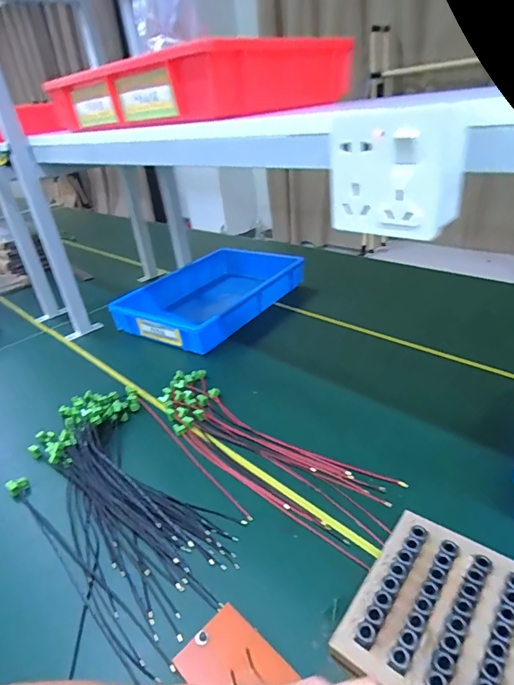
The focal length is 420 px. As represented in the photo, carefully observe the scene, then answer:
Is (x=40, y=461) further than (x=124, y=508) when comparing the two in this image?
Yes

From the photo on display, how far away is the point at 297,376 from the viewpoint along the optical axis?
0.746 metres

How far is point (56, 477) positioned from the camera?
1.983ft

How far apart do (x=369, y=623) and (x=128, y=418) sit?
0.471 m

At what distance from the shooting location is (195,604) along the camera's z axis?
440 millimetres

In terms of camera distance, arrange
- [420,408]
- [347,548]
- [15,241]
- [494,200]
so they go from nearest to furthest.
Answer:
[347,548] → [420,408] → [15,241] → [494,200]

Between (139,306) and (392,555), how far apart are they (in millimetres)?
770

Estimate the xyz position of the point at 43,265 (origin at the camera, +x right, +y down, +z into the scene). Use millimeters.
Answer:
(-716, -258, 1414)

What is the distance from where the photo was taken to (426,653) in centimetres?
35.9

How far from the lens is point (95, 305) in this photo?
1105 mm

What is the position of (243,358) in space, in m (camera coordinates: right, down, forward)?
(-0.027, 0.030, 0.827)

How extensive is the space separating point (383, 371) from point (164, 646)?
0.462m

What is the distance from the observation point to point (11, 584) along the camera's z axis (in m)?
0.507

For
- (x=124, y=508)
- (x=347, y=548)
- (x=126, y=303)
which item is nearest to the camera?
(x=347, y=548)

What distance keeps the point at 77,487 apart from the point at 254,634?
1.029ft

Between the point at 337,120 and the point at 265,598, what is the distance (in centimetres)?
45.8

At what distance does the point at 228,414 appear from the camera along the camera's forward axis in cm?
70.6

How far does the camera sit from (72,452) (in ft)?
2.063

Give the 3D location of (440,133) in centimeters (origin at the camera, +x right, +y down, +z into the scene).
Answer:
(11.7, -13.3, 26.8)

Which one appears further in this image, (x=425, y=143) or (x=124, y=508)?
(x=124, y=508)

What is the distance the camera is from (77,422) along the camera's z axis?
684 mm

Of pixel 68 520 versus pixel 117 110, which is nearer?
pixel 68 520

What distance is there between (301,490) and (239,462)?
0.105 meters
